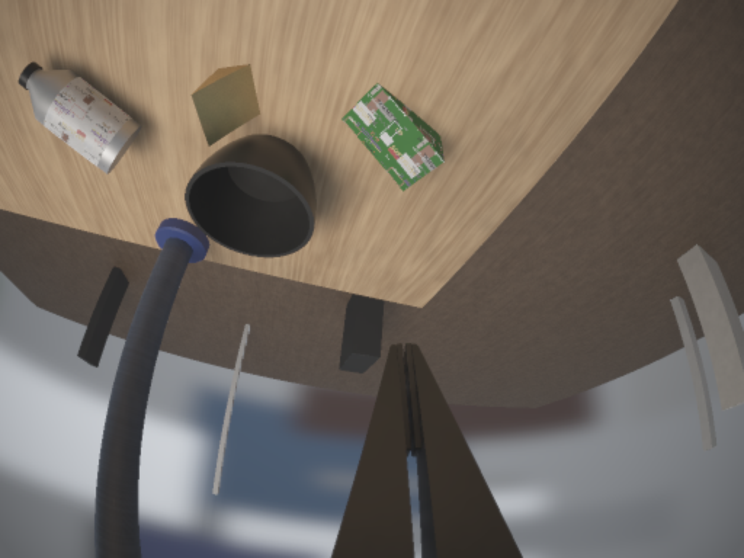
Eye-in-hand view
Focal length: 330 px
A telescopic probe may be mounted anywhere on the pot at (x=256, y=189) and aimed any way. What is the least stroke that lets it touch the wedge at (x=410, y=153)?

56 mm

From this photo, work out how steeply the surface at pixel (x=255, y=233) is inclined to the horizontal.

79 deg

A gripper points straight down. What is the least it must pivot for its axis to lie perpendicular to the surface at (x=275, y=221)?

72 deg

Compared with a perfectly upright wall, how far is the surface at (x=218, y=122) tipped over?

31 deg

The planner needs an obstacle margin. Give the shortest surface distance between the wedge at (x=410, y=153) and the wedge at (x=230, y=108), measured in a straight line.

80 mm

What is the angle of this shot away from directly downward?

57 deg

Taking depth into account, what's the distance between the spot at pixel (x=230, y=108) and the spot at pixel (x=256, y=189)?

128 mm

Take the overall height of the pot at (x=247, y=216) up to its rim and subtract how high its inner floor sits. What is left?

69 mm

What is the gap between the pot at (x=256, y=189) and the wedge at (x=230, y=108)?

10 mm

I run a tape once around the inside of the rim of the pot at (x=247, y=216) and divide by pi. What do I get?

128 mm

